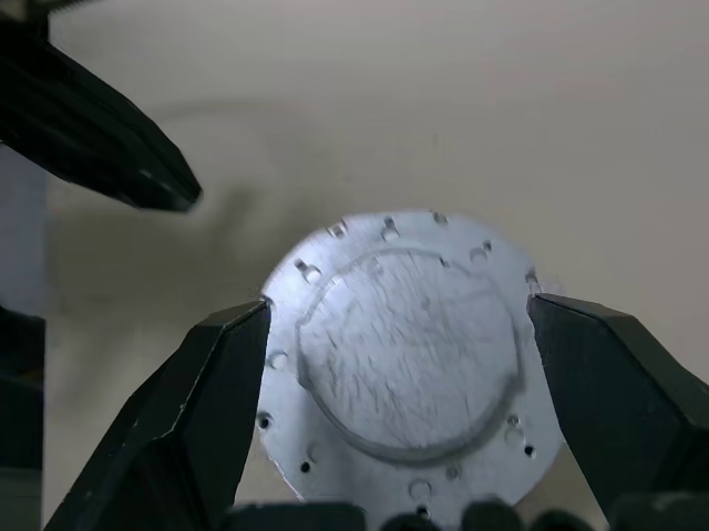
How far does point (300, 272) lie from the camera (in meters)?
0.122

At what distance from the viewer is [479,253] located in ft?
0.379

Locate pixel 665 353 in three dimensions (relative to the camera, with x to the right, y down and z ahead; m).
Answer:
(0.050, 0.014, 0.069)

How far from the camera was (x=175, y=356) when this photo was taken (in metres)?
0.070

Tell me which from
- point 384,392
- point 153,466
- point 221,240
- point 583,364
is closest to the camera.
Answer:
point 153,466

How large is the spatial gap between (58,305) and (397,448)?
164 mm

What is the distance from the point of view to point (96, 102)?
13.2 centimetres

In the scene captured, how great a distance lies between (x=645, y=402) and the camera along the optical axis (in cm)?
6.4

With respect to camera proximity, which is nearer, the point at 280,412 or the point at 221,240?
the point at 280,412

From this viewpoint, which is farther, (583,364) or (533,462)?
(533,462)

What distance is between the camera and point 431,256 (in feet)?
0.384

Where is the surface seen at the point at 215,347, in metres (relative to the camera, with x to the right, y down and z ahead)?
(-0.022, 0.013, 0.071)

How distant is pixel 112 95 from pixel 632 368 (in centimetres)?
15.6

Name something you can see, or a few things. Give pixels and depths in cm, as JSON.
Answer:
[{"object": "lid", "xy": [401, 356], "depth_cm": 10.8}]

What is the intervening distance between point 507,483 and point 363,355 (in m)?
0.046

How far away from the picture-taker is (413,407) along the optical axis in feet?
0.339

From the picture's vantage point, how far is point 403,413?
0.338 feet
